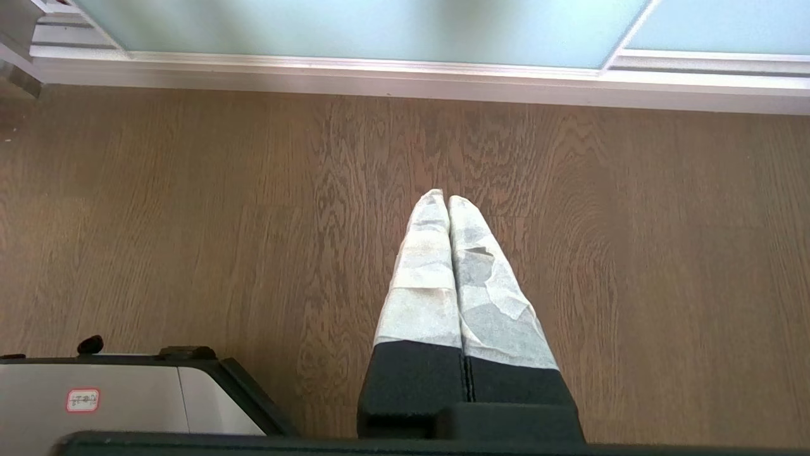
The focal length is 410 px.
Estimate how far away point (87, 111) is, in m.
0.76
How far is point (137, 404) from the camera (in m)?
0.41
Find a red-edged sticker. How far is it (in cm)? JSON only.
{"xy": [83, 400], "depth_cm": 40.9}
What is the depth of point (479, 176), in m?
0.73
